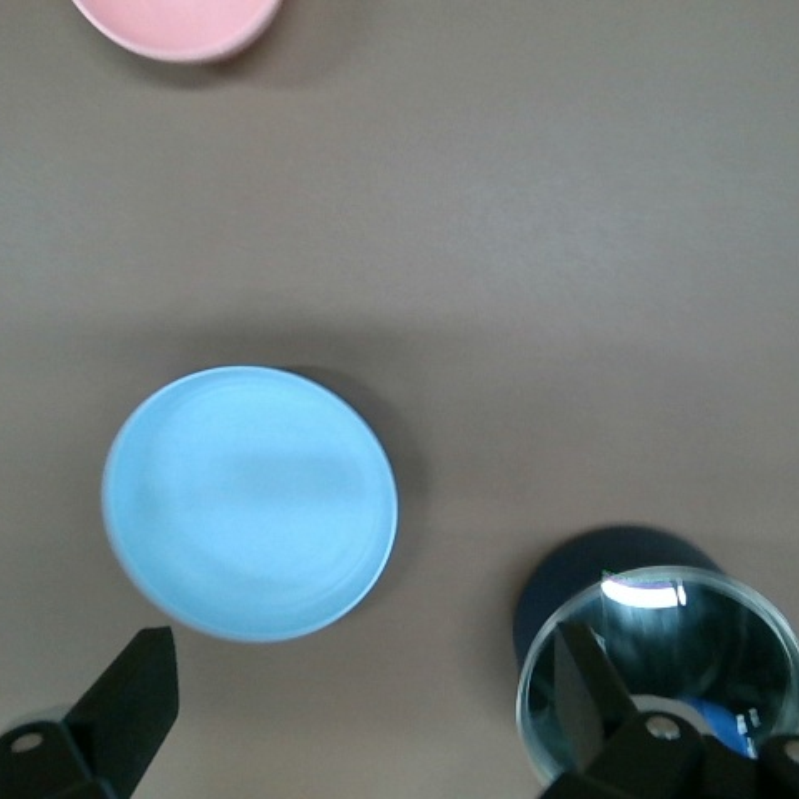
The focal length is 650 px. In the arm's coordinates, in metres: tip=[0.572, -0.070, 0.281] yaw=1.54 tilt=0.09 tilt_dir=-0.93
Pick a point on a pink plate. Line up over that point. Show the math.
Pink plate: pixel (188, 32)
Going straight down, the gripper lands at: (419, 416)
Error right in the image ~ -0.142 m
Error up in the image ~ 0.249 m
Image right, in the arm's axes = (cos(yaw), sin(yaw)) = (cos(1.54), sin(1.54)) = (0.031, 1.000)
Image up, in the arm's axes = (-sin(yaw), cos(yaw)) = (-1.000, 0.031)
Move = error right * image right + error up * image up = -0.142 * (0.031, 1.000) + 0.249 * (-1.000, 0.031) = (-0.253, -0.134) m
Goal = tip + move = (0.572, -0.070) + (-0.253, -0.134) = (0.319, -0.204) m
Distance to move = sqrt((-0.253)**2 + (-0.134)**2) = 0.286 m
Lined up to begin with (within 0.02 m)? 0.286 >= 0.02, so no
